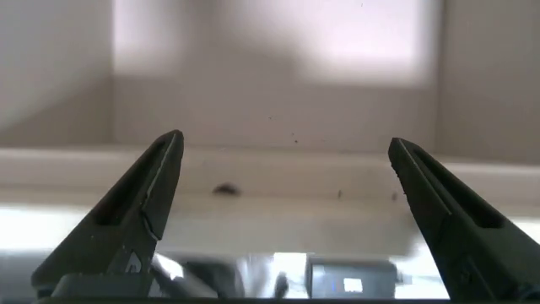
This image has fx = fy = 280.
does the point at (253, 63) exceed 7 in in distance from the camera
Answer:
Yep.
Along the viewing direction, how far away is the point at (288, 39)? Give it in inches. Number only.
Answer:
10.7
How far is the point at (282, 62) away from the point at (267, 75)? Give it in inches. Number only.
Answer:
0.8
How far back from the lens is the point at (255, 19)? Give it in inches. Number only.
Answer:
10.7
